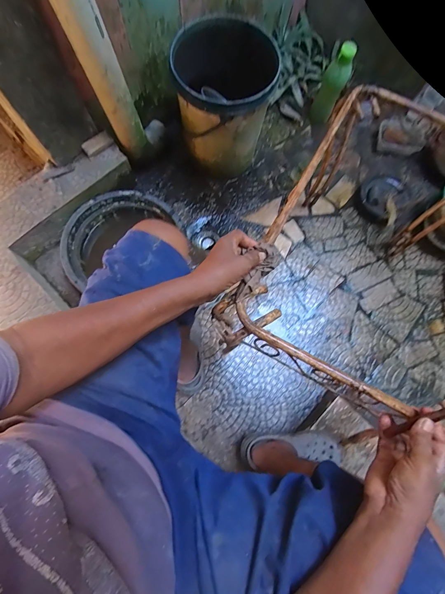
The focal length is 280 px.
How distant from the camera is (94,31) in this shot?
62.2 cm

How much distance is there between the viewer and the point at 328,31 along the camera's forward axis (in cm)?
112.7

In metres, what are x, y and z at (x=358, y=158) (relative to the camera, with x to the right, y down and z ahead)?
(0.538, -0.547, 1.114)

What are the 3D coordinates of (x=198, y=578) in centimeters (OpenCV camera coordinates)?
(-2.8, 33.1, 33.2)

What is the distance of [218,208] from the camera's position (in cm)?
106.4

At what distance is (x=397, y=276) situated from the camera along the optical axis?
1014mm

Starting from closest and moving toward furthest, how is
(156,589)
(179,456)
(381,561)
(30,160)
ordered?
(156,589) → (381,561) → (179,456) → (30,160)

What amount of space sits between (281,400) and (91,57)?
3.468 feet

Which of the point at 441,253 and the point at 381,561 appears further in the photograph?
the point at 441,253

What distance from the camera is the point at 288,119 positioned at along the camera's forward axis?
1.148 meters

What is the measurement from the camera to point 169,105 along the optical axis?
1.023 meters

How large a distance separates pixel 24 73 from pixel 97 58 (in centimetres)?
17.6

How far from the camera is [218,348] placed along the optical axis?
92.1cm

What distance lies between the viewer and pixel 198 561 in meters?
0.340

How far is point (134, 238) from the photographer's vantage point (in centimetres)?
47.8

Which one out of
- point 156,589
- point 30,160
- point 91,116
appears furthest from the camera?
point 30,160

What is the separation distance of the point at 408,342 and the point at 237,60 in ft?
3.459

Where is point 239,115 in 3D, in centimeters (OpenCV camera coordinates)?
(4.7, -49.7, 77.5)

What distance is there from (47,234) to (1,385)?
797mm

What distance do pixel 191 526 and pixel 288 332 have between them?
2.235 ft

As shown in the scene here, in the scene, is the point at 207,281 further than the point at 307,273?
No

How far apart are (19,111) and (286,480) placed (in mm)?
1031

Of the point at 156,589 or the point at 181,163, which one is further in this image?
the point at 181,163
